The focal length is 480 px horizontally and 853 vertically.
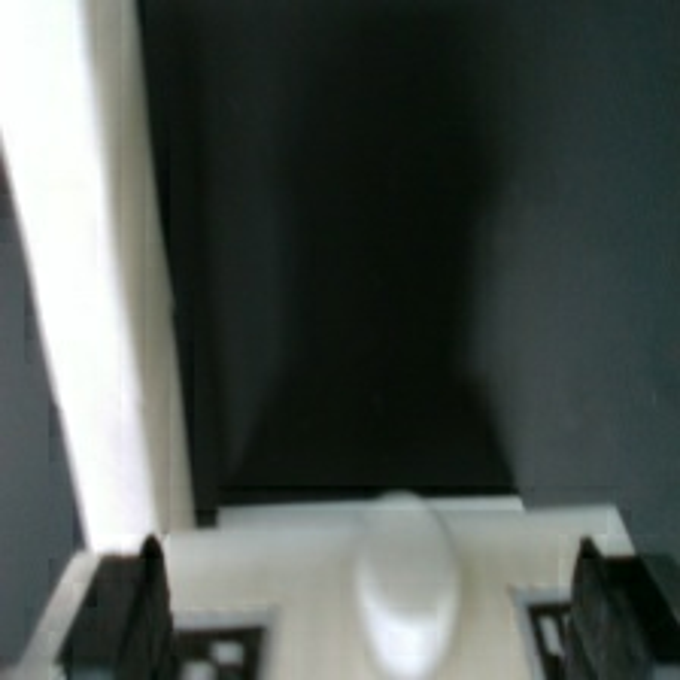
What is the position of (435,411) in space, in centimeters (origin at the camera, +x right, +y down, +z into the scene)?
(3.2, 1.5, 16.8)

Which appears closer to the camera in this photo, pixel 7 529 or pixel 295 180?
pixel 295 180

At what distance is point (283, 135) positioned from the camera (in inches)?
5.34

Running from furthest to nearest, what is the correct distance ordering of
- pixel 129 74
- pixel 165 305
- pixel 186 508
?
pixel 186 508, pixel 165 305, pixel 129 74

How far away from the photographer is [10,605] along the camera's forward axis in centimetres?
18.5

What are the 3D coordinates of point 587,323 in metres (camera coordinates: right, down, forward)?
(0.081, -0.002, 0.160)

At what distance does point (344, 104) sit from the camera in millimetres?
134

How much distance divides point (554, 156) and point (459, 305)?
37 mm

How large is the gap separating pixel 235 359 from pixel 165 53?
56 millimetres

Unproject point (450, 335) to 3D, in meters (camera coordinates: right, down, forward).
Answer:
(0.035, 0.000, 0.159)

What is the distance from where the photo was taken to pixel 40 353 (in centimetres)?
15.3

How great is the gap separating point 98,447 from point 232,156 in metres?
0.058

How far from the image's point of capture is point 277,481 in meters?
0.173

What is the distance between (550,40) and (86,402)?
0.137m

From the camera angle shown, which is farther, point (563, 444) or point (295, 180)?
point (563, 444)

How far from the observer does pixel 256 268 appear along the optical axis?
0.148 meters

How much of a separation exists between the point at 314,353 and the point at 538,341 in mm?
75

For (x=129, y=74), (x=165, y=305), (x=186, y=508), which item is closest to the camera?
(x=129, y=74)

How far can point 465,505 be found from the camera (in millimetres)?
181

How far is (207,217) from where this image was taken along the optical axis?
0.142 m

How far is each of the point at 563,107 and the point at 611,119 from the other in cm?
1.5

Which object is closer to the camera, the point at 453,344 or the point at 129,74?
the point at 129,74

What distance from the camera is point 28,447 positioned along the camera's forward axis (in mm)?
163
